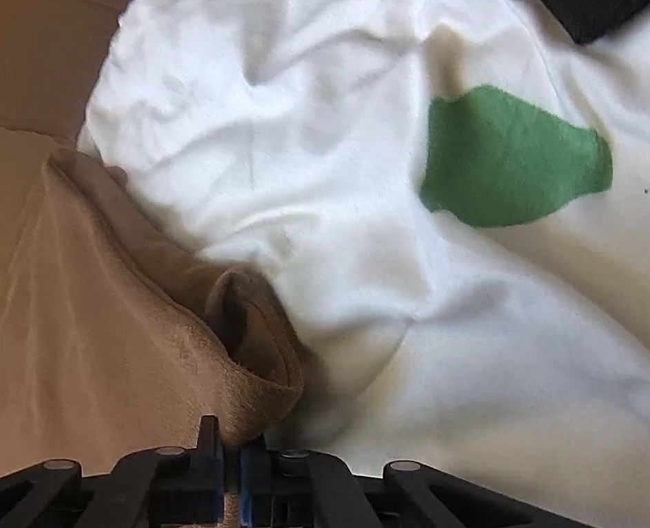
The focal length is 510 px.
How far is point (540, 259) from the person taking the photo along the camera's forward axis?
109mm

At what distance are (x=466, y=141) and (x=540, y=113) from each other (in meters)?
0.02

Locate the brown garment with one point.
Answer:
(93, 321)

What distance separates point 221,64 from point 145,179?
0.08 meters

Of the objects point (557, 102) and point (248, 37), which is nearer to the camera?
point (557, 102)

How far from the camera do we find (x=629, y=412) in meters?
0.09

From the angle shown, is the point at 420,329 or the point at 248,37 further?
the point at 248,37

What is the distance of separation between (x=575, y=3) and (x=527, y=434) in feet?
0.33

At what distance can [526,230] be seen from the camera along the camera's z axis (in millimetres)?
114

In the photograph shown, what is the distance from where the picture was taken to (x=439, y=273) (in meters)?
0.12

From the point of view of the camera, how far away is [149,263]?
0.20 m

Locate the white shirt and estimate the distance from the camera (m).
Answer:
[376,286], 0.142 m

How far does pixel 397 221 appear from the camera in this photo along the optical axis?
0.14m

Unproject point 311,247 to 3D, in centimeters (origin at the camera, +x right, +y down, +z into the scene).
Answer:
(-0.4, -0.5, 16.5)

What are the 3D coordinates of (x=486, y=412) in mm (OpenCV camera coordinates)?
(39, 34, 114)

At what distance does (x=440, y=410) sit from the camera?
0.407 ft

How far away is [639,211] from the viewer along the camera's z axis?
0.330 feet

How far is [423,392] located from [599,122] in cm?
8.0

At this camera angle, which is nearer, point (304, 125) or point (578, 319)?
point (578, 319)
